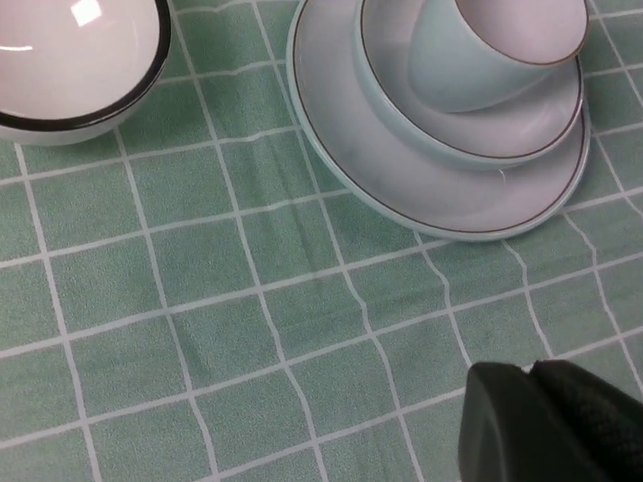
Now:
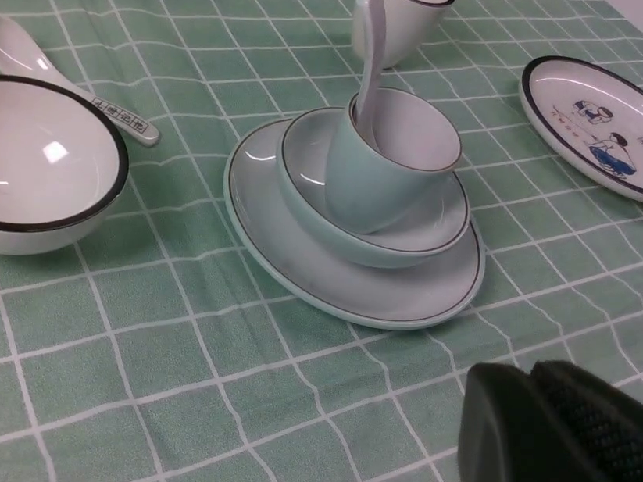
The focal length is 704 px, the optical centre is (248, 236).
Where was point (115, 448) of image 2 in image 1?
[145, 362]
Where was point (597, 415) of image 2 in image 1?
on the gripper
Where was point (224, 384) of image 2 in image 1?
[265, 294]
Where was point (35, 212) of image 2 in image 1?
[65, 96]
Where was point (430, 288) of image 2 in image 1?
[514, 188]
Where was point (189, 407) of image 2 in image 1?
[226, 318]
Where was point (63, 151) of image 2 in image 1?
[96, 12]
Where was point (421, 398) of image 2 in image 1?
[482, 315]
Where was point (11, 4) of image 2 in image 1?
out of view
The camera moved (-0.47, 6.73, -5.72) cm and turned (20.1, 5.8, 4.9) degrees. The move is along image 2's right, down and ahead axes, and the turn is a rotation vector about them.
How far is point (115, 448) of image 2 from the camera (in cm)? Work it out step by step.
In image 1: (145, 362)
Lens distortion: small
Without the rotation = (145, 362) rotated by (-20.1, -5.8, -4.9) degrees = (75, 667)
Parallax in y = 667 - 448 = 219 px
Pixels from centre = 667 - 236 = 431 px
Depth = (focal length * move down - pixels from centre * move ahead) / parallax = (704 * 6.73 - 431 * (-5.72)) / 219 = (4737.92 - (-2465.32)) / 219 = 7203.24 / 219 = 32.9 cm
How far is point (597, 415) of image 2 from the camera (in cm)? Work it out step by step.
In image 1: it moves with the camera, so can't triangulate
Depth ~ 9.8 cm
